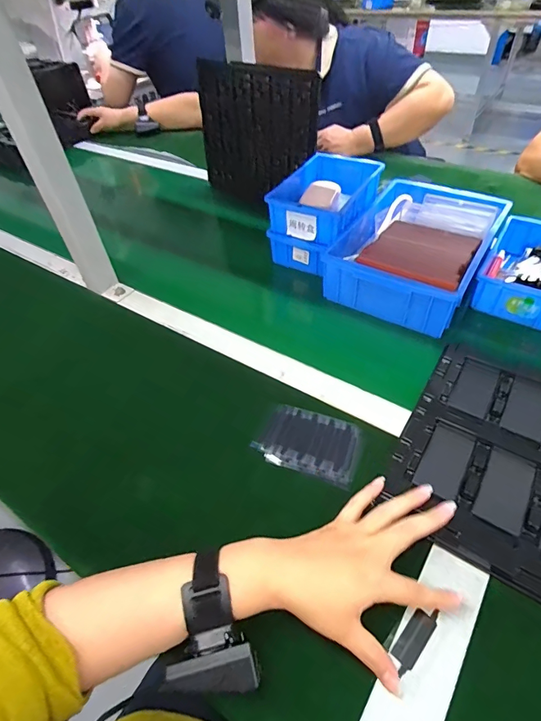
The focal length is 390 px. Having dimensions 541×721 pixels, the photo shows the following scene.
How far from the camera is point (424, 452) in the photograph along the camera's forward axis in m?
0.435

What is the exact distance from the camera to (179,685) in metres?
0.293

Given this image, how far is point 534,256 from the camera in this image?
627 mm

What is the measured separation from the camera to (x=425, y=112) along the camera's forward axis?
0.933m

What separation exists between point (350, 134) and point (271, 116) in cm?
29.4

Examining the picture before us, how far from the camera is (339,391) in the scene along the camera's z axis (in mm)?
517

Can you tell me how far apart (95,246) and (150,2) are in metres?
1.199

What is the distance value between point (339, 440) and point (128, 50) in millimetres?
1558

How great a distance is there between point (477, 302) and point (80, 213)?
617mm

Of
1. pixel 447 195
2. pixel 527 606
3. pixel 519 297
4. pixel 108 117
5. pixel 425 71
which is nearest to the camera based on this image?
pixel 527 606

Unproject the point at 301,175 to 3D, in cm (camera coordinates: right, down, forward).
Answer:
(5.5, -33.5, 71.3)

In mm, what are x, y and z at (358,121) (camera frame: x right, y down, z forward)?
(231, -627, 1036)

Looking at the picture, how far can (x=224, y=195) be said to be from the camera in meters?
0.960

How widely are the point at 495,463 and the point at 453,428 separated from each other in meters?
0.055

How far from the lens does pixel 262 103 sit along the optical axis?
760 mm

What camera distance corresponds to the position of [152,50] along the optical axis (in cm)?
142.2

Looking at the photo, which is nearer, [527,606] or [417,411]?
[527,606]

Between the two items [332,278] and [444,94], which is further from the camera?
[444,94]

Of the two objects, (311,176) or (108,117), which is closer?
(311,176)

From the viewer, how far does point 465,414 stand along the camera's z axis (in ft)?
1.532

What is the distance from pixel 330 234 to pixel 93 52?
164.1 cm

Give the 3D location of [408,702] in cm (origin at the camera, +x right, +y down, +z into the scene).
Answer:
(10.6, 26.2, 30.2)

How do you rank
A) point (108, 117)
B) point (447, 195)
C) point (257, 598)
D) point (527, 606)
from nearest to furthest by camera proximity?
point (257, 598)
point (527, 606)
point (447, 195)
point (108, 117)
